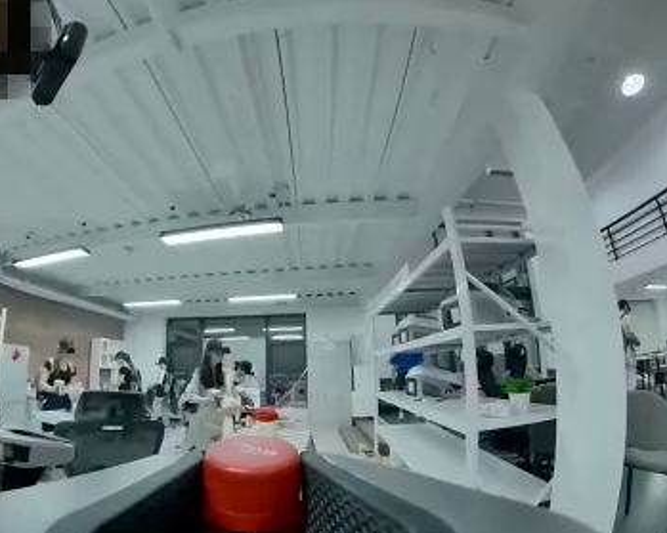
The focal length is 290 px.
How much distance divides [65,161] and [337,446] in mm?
5073

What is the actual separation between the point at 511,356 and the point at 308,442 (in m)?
2.68

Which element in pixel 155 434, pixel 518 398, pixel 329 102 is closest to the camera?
pixel 155 434

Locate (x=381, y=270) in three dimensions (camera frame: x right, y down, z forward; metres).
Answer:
(0.791, 0.058, 4.904)

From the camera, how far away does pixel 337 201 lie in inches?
118.93

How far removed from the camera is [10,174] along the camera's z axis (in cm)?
151.7

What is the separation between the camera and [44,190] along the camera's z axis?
1848 millimetres

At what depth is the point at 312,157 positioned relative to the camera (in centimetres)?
234.9

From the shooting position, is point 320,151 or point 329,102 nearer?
point 329,102

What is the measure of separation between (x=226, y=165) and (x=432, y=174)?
184.7cm

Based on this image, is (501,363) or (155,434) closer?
(155,434)

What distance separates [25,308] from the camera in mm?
2980

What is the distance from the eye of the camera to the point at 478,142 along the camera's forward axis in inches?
76.78

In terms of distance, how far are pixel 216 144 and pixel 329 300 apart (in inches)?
174.45

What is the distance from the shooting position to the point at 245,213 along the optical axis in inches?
91.53

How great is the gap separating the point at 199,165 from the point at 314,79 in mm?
1150

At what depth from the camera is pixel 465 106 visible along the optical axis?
194.0cm

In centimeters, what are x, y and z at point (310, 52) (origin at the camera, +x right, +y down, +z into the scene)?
(-7.0, -121.1, 149.2)

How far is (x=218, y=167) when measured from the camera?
1887mm

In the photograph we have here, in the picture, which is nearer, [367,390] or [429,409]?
[429,409]

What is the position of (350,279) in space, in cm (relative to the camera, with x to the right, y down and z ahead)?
(29.1, 22.1, 492.7)

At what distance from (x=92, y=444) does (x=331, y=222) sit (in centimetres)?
267.7

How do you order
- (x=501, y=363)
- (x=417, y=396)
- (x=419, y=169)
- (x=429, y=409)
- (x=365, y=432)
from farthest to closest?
(x=501, y=363)
(x=365, y=432)
(x=419, y=169)
(x=417, y=396)
(x=429, y=409)
